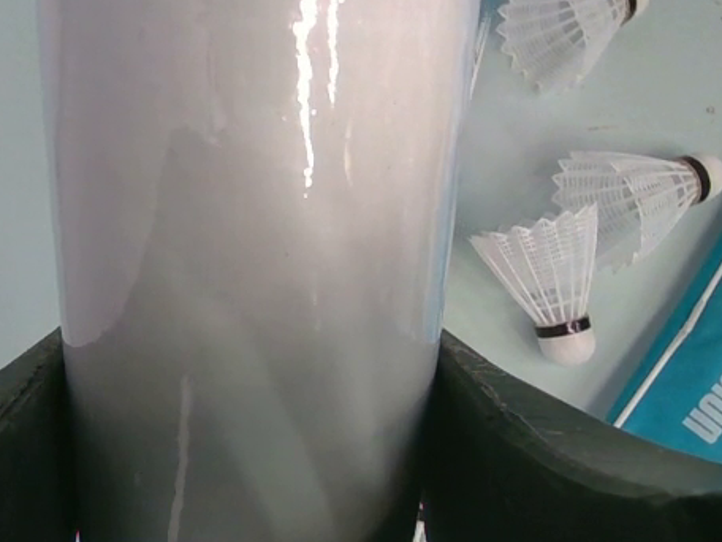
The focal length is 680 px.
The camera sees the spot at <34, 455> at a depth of 9.4 cm.
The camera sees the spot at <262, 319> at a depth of 8.8 cm.
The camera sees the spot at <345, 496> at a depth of 10.2 cm.
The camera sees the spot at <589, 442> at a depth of 8.5 cm.
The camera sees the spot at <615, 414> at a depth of 35.9 cm.
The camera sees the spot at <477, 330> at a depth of 37.8 cm.
